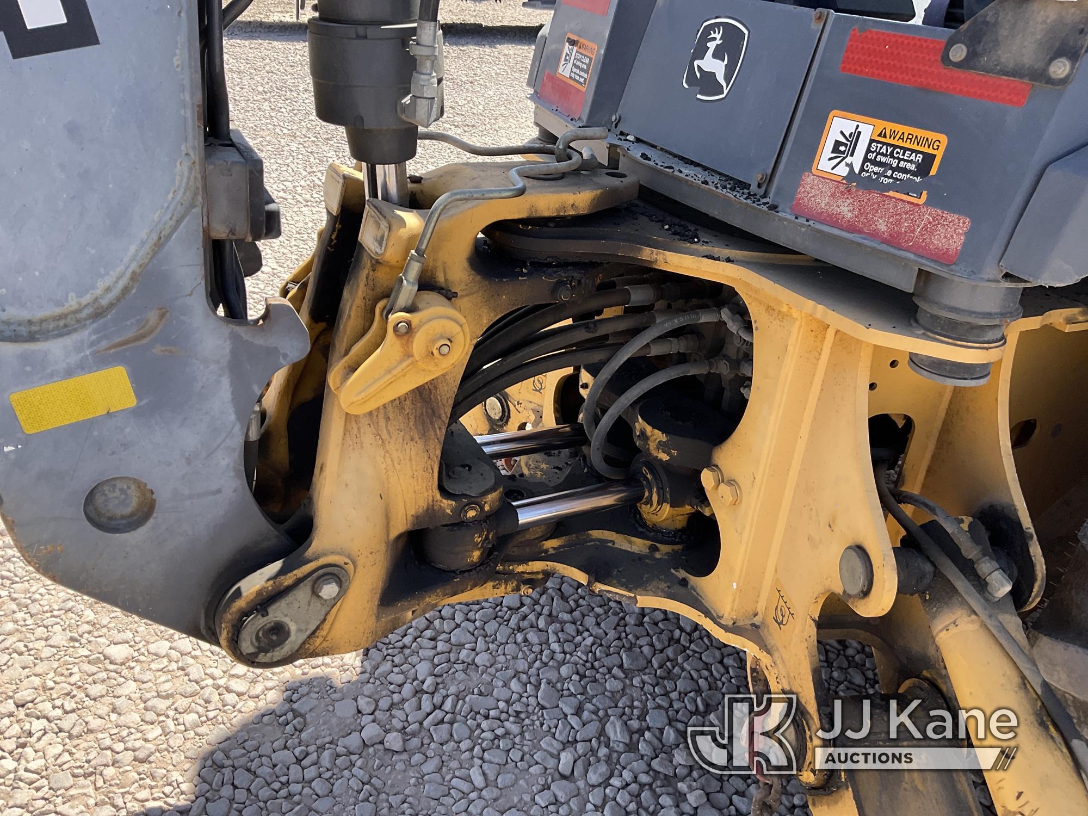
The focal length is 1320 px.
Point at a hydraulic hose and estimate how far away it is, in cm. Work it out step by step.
Position in the image: (563, 363)
Endpoints: (455, 398), (696, 337)
Size in pixels = sqrt((696 - 455)^2 + (398 - 337)^2) = 249 px
Actual size: about 35.0 cm
Depth = focal length * actual size / size in pixels = 1320 * 35.0 / 249 = 185.5 cm
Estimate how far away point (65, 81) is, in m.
1.323
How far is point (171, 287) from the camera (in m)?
1.434
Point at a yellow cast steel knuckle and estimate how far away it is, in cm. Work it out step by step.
Position in the image: (401, 353)
Endpoints: (338, 397), (460, 313)
Size in pixels = sqrt((460 - 338)^2 + (397 - 313)^2) = 148 px
Actual size: about 17.2 cm
Depth = focal length * actual size / size in pixels = 1320 * 17.2 / 148 = 153.4 cm
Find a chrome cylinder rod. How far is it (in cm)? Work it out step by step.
Position in the image: (576, 502)
Endpoints: (518, 514), (645, 488)
Size in pixels = sqrt((645 - 518)^2 + (514 - 488)^2) = 130 px
Actual size: about 18.8 cm
Depth = focal length * actual size / size in pixels = 1320 * 18.8 / 130 = 190.9 cm
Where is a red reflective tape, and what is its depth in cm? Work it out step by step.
Position in the image: (923, 67)
Endpoints: (847, 45), (1026, 98)
Size in pixels = sqrt((1026 - 847)^2 + (98 - 45)^2) = 187 px
Actual size: about 20.7 cm
Depth = focal length * actual size / size in pixels = 1320 * 20.7 / 187 = 146.1 cm
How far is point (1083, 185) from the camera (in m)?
1.351
